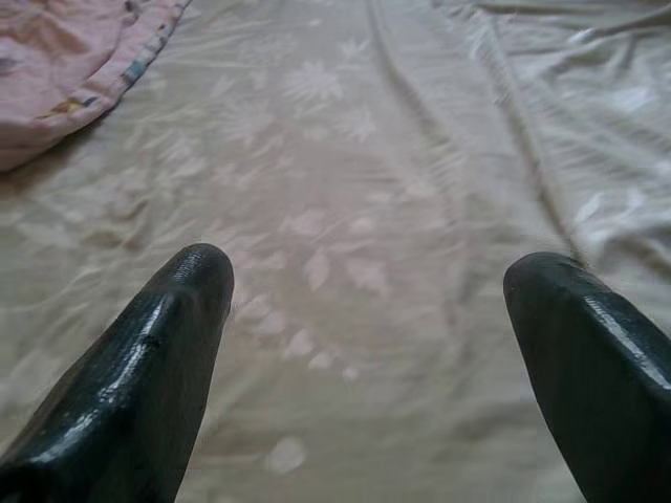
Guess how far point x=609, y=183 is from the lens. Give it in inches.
15.2 in
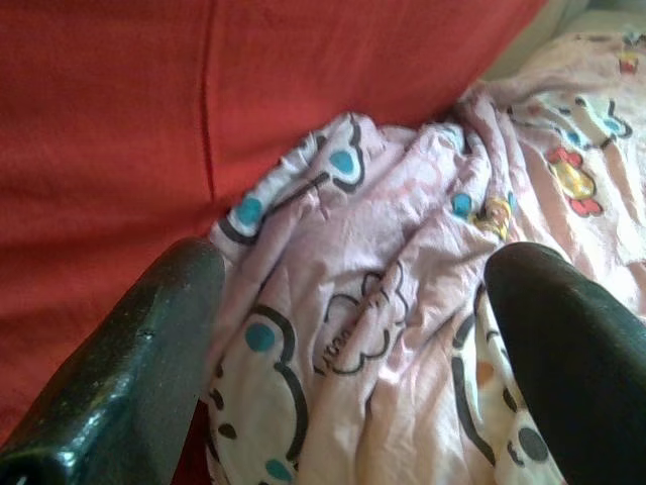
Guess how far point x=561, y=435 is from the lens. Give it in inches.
2.9 in
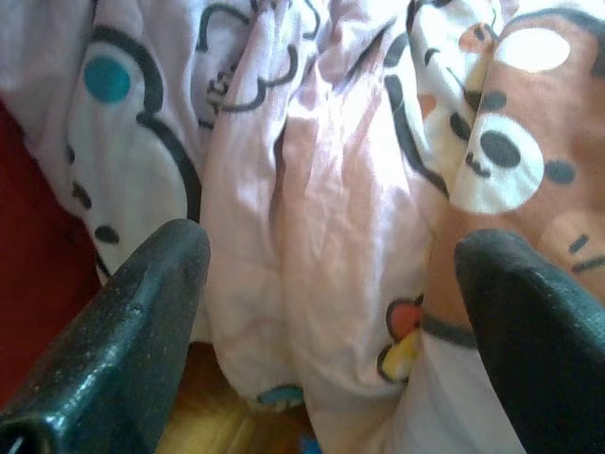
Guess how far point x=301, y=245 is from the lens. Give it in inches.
8.5 in
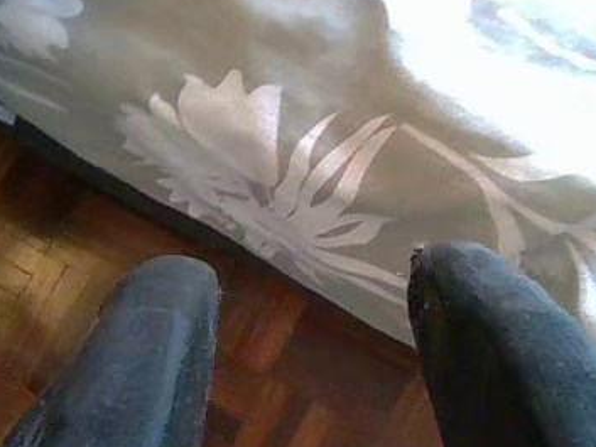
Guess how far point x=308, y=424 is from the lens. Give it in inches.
26.4 in
